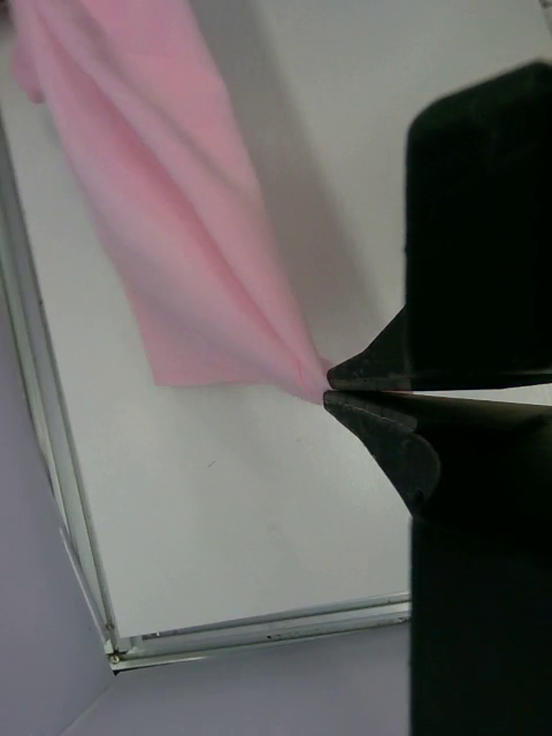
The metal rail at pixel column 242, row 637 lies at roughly 56.6 cm from the camera.
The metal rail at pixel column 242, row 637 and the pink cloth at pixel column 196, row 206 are 52.8 cm apart.
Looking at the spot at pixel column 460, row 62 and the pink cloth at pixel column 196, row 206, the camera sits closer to the pink cloth at pixel column 196, row 206.
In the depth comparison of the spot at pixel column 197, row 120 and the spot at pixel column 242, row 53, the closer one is the spot at pixel column 197, row 120.
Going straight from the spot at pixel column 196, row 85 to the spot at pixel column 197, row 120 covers 2.7 cm.
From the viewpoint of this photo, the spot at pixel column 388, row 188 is 51.3 cm away.
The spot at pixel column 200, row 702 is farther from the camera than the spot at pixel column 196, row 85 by 20.7 cm.
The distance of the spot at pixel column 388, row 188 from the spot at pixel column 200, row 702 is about 62.2 cm.
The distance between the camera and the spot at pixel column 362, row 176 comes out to 52.0 cm.
